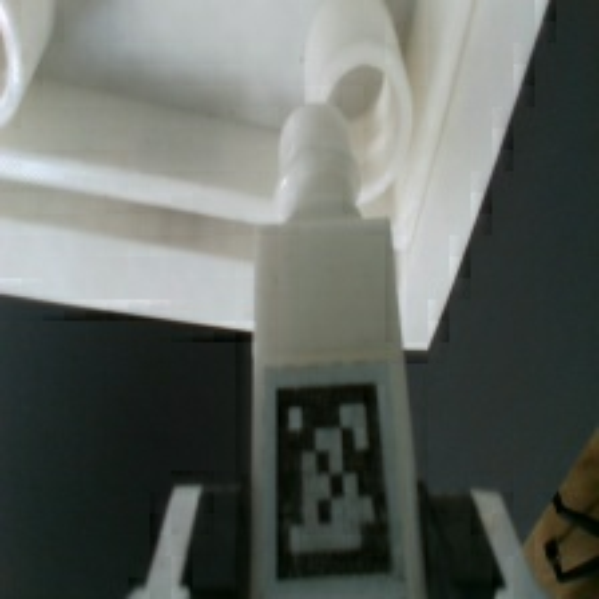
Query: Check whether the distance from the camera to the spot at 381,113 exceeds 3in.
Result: Yes.
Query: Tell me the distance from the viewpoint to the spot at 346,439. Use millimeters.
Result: 74mm.
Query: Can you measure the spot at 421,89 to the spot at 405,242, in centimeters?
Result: 3.2cm.
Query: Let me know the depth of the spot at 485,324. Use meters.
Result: 0.215m.
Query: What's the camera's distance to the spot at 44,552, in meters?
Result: 0.273m.
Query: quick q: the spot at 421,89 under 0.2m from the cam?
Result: Yes.
